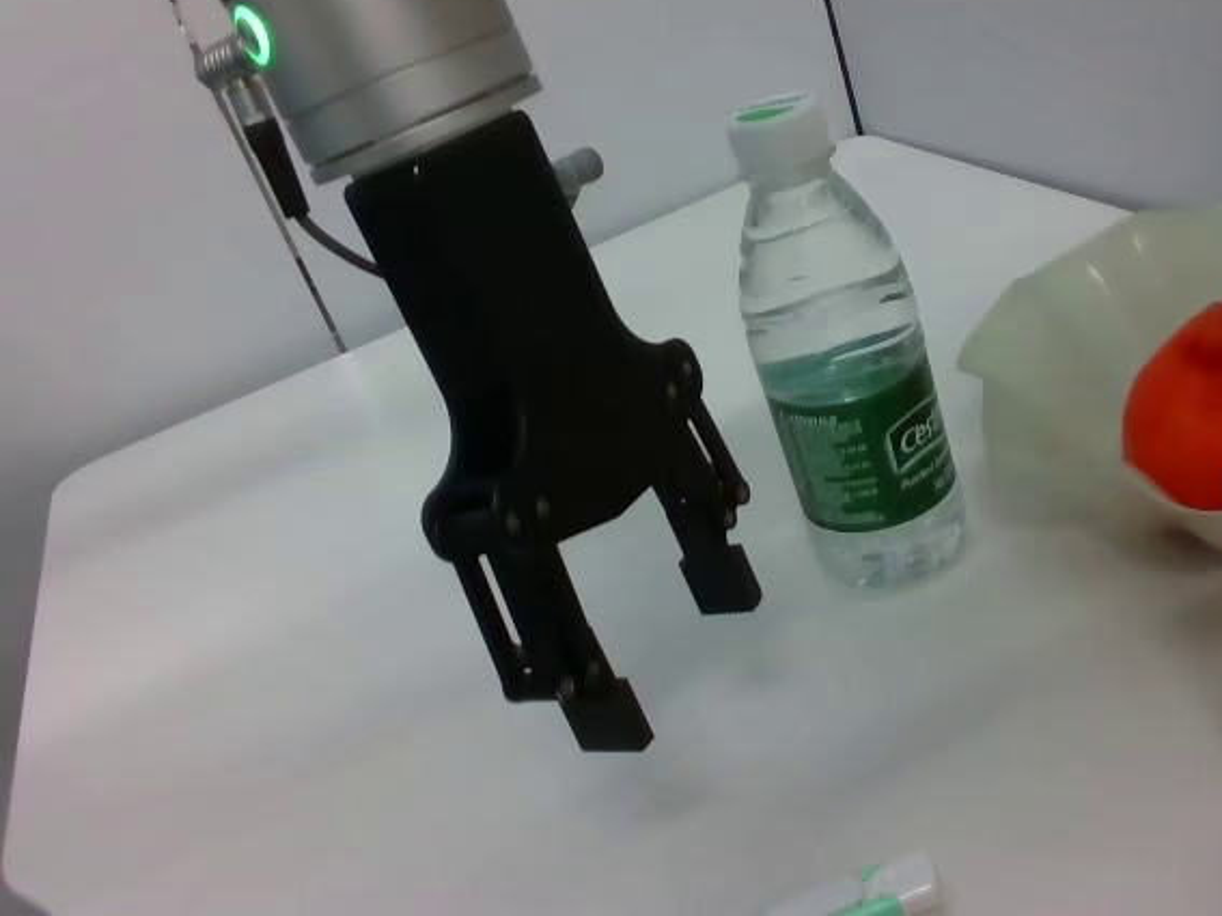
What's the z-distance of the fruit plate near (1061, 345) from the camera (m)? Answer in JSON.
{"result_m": 0.521}
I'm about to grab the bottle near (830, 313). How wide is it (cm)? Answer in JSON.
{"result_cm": 5.6}
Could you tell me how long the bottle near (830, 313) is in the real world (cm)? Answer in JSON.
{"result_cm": 17.9}
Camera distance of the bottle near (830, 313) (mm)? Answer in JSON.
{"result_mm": 429}
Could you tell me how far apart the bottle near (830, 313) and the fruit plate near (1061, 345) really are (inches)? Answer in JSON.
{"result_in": 5.3}
